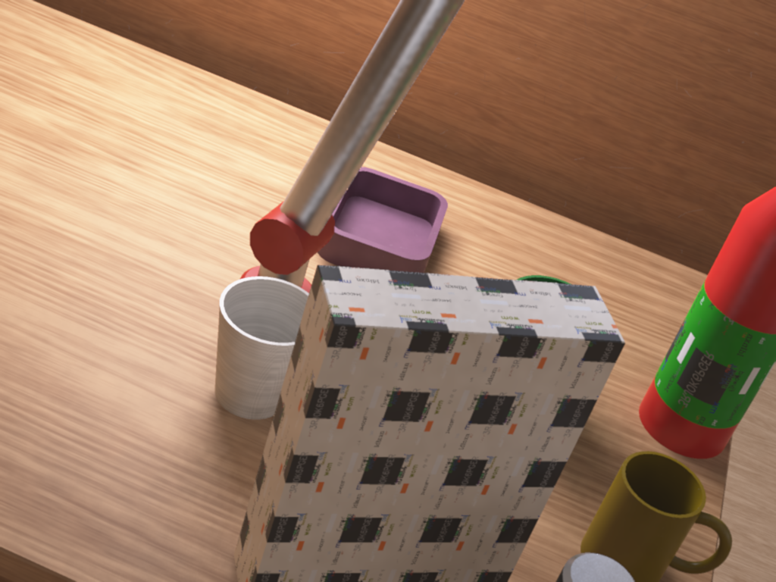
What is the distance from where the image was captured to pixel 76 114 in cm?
134.9

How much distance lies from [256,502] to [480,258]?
0.527 meters

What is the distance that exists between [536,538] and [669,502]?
4.41 inches

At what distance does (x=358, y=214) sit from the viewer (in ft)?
4.383

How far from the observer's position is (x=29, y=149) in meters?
1.276

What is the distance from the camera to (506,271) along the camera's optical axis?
133.0 cm

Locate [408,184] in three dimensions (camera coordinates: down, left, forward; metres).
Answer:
(-0.114, -0.022, 1.345)

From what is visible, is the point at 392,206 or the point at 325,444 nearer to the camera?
the point at 325,444

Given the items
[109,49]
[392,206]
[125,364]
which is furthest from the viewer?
[109,49]

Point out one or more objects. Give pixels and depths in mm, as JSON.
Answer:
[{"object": "cup", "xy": [248, 356], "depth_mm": 1002}, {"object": "mug", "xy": [649, 527], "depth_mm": 967}]

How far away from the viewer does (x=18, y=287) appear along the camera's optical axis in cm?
110.8

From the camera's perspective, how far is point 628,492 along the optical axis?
0.969m

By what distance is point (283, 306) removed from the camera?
106.5 centimetres

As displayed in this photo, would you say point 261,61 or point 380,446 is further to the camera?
point 261,61

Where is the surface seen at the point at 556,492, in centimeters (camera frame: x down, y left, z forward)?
(17.4, -14.5, 108.3)

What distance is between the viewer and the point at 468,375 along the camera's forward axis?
784mm

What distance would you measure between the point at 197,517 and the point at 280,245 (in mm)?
255

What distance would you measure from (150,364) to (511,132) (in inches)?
23.17
